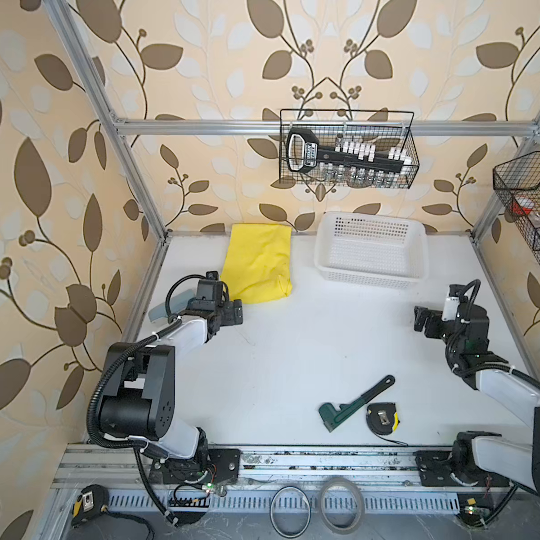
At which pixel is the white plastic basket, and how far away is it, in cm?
(362, 248), 118.7 cm
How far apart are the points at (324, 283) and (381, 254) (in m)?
0.238
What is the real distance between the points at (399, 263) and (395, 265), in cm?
1.9
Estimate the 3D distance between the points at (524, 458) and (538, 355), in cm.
57.8
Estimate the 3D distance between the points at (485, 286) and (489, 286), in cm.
1.0
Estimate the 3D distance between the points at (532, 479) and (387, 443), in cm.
36.9
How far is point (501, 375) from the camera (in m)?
0.582
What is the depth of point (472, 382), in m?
0.645
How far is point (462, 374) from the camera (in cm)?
66.2
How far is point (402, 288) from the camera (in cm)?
104.5
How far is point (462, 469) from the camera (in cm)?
68.0
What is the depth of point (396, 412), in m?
0.818
